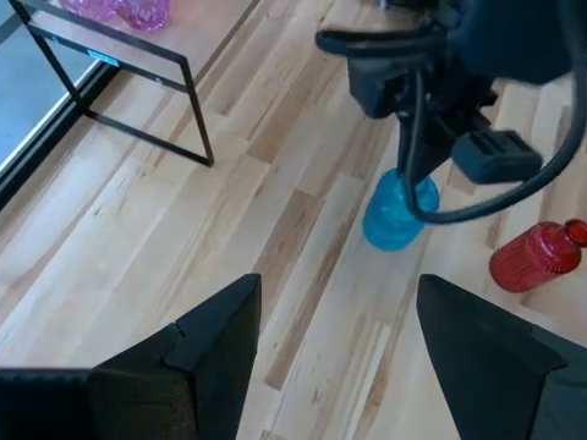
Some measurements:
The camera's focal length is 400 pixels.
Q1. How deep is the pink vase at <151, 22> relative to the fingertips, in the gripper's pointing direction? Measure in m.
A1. Looks like 0.36 m.

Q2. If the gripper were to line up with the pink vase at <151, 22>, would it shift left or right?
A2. Should be left.

